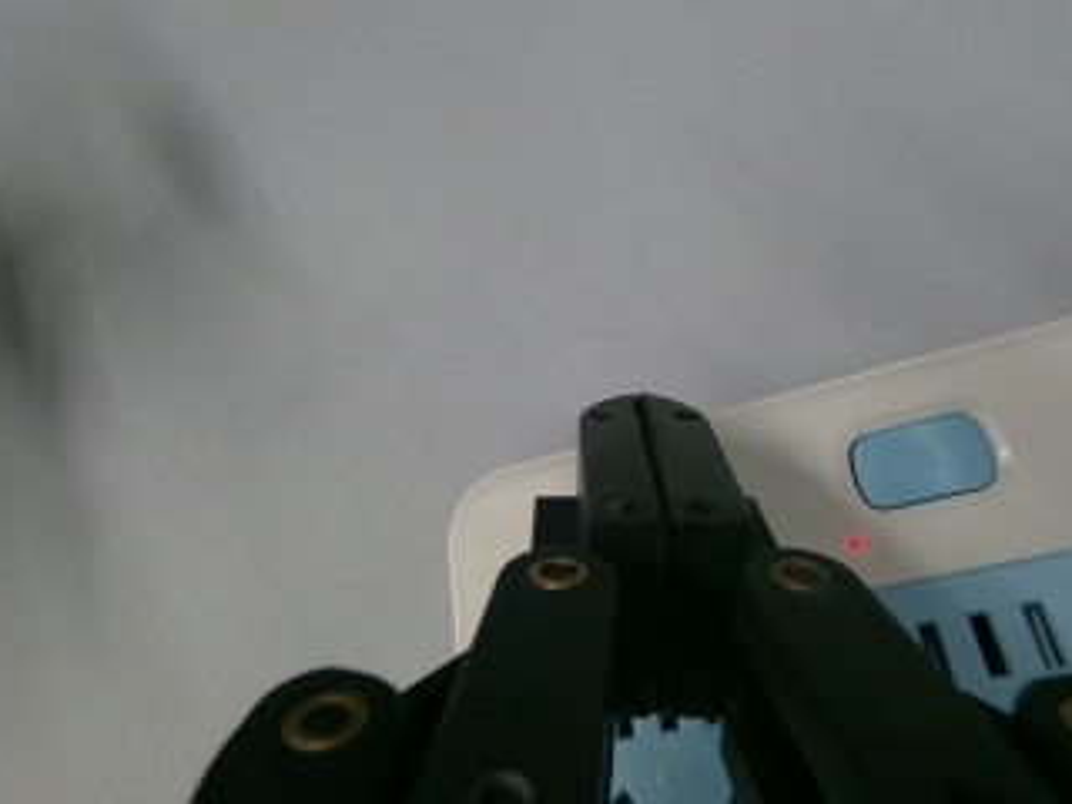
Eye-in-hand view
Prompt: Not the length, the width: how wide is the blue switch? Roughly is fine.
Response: 11 mm.

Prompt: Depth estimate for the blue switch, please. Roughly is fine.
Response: 100 mm.

